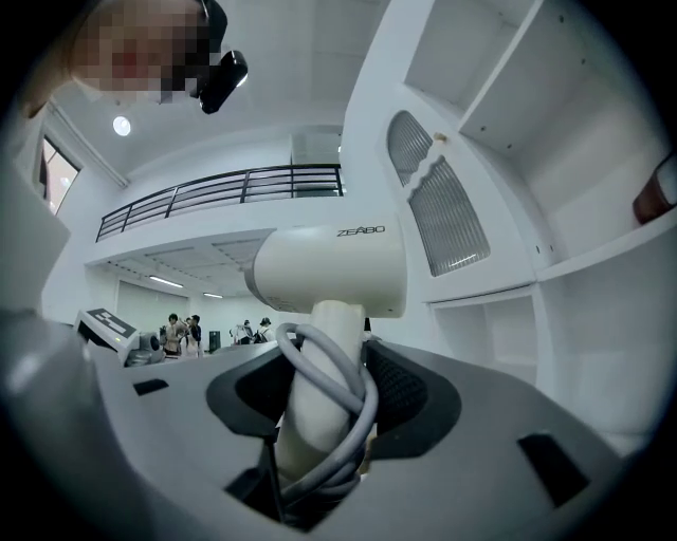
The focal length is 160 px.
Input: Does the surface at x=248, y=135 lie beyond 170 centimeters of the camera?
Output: Yes
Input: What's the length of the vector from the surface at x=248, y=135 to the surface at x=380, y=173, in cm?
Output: 351.6 centimeters
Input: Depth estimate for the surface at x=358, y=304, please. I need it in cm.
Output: 9.8 centimeters
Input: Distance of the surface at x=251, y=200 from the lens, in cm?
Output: 231.5 centimeters
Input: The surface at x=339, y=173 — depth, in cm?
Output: 258.6 centimeters
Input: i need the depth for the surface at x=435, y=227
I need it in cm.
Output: 35.9 centimeters
